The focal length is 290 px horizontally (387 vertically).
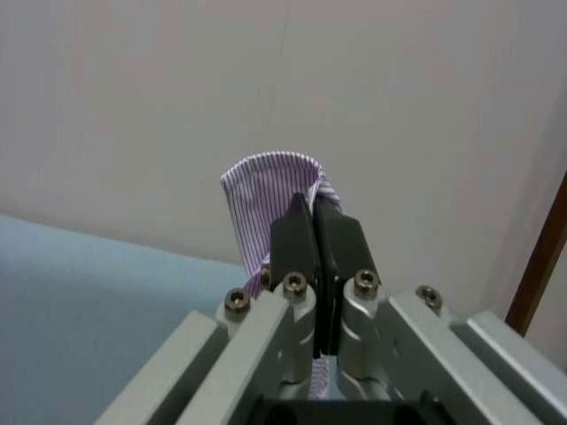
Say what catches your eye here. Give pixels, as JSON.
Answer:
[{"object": "striped lavender shirt", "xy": [266, 177]}]

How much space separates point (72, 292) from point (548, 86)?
1.13 meters

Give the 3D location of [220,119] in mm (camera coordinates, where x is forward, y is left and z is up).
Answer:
(620, 132, 153)

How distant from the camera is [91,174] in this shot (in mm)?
604

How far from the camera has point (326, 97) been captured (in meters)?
0.64

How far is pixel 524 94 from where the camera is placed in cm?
69.9

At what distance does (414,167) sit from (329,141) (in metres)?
0.23

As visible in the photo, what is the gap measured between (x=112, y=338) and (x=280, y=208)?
1.806ft

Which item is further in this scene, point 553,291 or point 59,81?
point 553,291

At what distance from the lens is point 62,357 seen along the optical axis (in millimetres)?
544

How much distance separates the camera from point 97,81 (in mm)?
564

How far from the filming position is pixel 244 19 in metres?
0.58

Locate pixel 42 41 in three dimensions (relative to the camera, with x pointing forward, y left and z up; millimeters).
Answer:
(531, 446, 243)

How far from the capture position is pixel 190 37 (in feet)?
1.88

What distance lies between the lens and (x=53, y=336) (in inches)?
21.15

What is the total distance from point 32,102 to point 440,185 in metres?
0.91

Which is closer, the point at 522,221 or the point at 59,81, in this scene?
the point at 59,81

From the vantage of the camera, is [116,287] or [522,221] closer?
[116,287]
